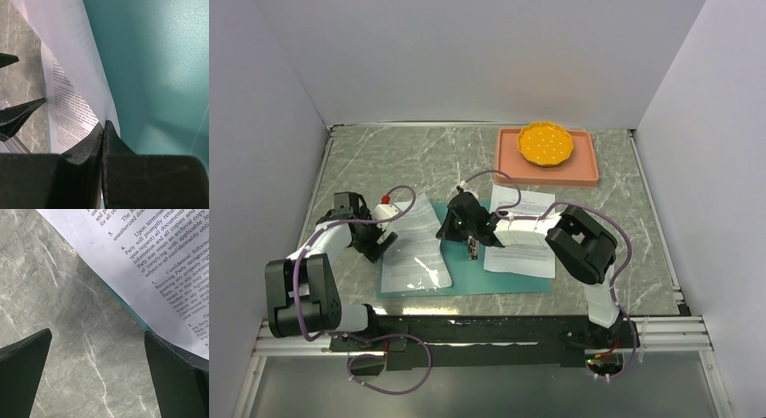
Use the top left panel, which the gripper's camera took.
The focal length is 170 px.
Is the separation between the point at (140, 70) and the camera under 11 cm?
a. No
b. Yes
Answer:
a
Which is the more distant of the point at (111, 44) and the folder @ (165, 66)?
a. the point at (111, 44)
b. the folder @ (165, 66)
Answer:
a
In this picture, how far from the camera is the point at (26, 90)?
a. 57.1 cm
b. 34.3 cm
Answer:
b
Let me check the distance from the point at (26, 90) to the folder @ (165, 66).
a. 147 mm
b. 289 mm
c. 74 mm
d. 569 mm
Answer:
b
